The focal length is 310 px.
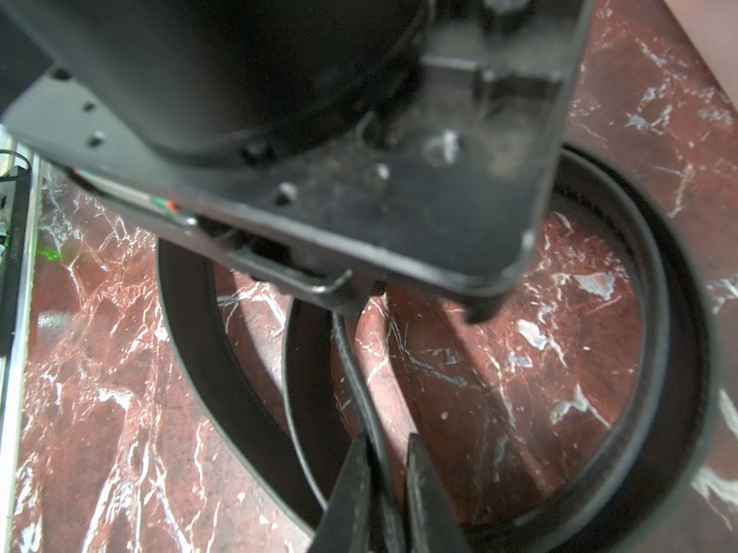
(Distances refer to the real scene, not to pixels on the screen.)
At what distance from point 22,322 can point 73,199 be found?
4.14 inches

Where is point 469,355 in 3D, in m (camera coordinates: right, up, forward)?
(0.043, -0.032, 0.132)

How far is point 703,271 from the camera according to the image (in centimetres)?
10.9

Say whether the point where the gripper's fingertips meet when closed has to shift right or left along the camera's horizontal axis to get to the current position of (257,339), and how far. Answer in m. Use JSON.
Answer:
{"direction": "left", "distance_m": 0.067}

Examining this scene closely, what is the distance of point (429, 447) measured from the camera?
0.416 ft

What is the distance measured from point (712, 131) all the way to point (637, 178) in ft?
0.11

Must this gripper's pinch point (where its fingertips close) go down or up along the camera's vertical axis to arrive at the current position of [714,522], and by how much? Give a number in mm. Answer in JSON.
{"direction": "down", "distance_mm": 22}

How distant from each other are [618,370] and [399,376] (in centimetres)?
8.5

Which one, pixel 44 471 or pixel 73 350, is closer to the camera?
pixel 44 471

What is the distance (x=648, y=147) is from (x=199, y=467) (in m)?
0.26

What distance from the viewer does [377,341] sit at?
0.488 feet

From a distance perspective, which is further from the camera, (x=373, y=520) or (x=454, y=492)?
(x=454, y=492)

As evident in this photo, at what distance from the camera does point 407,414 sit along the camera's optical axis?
13.4 centimetres

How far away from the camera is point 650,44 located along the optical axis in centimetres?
14.2

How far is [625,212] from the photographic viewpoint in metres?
0.10

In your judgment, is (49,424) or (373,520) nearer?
(373,520)

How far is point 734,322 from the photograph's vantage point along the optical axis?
4.02 inches

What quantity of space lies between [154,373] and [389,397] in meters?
0.15

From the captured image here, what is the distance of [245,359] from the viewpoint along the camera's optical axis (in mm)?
173

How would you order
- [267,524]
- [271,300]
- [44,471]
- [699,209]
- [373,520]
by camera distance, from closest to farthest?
[373,520], [699,209], [267,524], [271,300], [44,471]

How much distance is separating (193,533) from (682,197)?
0.845 ft

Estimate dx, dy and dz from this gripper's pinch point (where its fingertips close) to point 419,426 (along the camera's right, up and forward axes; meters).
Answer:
(0.016, -0.009, 0.035)

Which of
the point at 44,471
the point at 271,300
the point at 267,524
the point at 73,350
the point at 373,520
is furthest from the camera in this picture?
the point at 73,350

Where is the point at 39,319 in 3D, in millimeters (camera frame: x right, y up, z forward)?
(-254, -31, 255)

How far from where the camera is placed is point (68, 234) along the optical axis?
10.98 inches

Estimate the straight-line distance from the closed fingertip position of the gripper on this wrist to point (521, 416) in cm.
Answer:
5.8

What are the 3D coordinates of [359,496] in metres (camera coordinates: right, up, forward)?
(-0.002, -0.046, 0.071)
